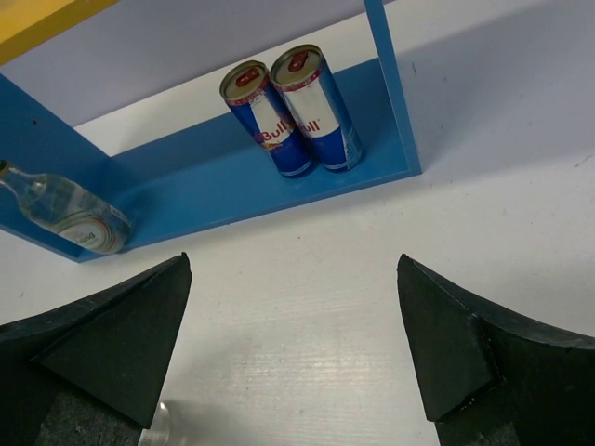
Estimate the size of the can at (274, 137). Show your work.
Physical span ≈ 13.2 cm
Endpoints: (236, 67), (295, 176)
Apparent span = √((295 - 236)² + (176 - 67)²) = 124 px
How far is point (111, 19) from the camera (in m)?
0.60
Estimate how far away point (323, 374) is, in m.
0.33
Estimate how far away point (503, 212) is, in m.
0.33
